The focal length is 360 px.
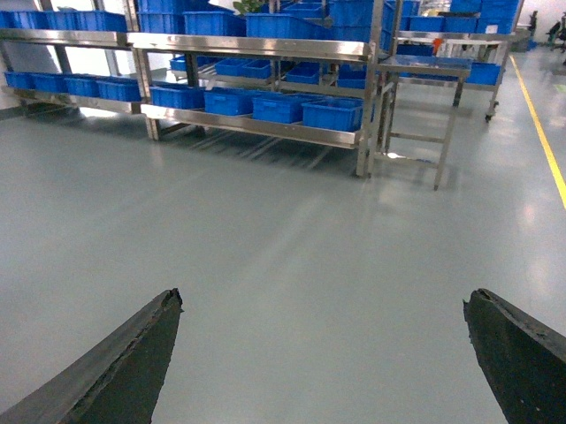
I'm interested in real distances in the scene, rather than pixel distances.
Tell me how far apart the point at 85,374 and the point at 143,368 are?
1.3 cm

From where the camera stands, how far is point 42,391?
0.062 m

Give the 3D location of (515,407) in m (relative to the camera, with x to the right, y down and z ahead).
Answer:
(0.051, 0.043, 0.081)

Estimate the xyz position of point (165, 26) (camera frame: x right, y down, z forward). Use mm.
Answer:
(-932, -1454, 2655)

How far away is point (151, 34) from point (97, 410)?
3.139 m

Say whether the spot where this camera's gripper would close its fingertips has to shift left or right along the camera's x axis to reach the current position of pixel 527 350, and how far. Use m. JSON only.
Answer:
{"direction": "right", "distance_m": 0.043}

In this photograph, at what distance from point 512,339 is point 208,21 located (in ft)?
9.364

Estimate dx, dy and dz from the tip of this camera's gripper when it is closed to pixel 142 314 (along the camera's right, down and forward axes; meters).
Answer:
(-0.044, 0.000, -0.016)

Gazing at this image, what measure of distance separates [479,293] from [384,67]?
2.356 m

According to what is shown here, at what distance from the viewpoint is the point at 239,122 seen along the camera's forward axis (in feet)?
8.660

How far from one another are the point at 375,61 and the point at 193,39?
1.321 meters

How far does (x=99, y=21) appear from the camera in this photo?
9.195 feet

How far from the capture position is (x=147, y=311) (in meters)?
0.087

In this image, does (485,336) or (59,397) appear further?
(485,336)

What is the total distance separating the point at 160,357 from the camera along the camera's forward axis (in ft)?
0.284

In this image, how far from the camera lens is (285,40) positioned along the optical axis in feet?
7.304

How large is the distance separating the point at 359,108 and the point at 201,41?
122.6 centimetres

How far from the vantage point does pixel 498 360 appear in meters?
0.085

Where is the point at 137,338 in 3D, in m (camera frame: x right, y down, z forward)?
(-0.033, 0.026, 0.076)

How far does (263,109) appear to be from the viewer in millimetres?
2582

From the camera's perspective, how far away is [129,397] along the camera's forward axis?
73mm

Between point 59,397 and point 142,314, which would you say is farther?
point 142,314

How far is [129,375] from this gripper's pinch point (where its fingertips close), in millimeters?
52
